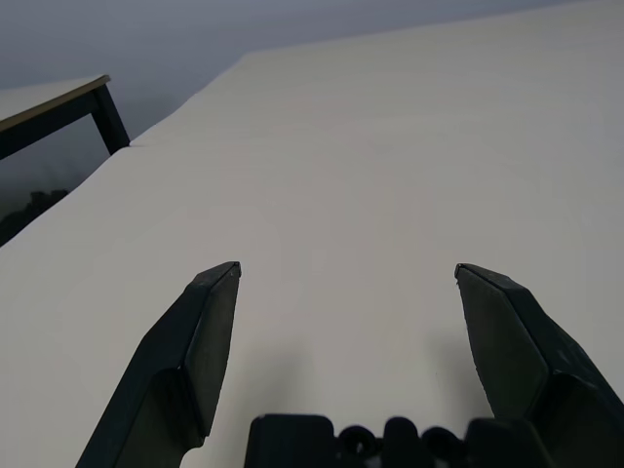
Pixel (281, 331) is how far from the camera? Roughly is fine. Say it as you would aloud.
Answer:
One hundred ninety-one millimetres
Distance from camera to pixel (241, 119): does it exceed 200 millimetres? True or false?
Answer:
True
Is pixel (466, 18) further back in the scene than pixel (394, 93)? True or false?
Answer:
True
At what distance from the camera does pixel (160, 429) appear? Roughly is fine. Say it as you would aloud.
Answer:
Seventy-two millimetres
How much is the distance from pixel (160, 429) to pixel (2, 136)? Roughly is fine. Say it as you would aloud.
Answer:
One thousand fifty millimetres
Does pixel (419, 88) lie beyond 400 millimetres of the camera? True or false?
Answer:
True
I'd like the distance from the camera to pixel (2, 136). Roughly is fine. Say it as you would aloud.
Answer:
Eight hundred forty-five millimetres
